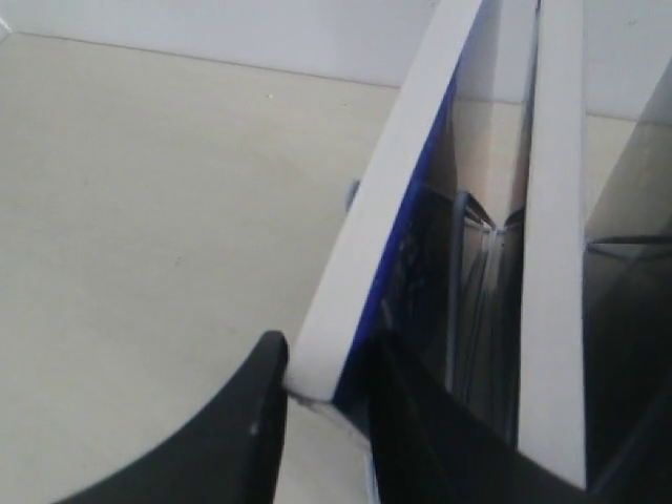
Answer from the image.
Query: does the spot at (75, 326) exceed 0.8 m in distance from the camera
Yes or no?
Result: No
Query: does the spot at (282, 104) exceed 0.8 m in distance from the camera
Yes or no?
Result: No
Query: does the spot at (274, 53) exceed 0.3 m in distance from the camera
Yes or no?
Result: Yes
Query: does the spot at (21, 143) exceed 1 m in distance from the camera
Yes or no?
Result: No
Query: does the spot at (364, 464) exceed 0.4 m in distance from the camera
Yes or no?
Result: No
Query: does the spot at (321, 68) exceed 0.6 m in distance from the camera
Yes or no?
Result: No
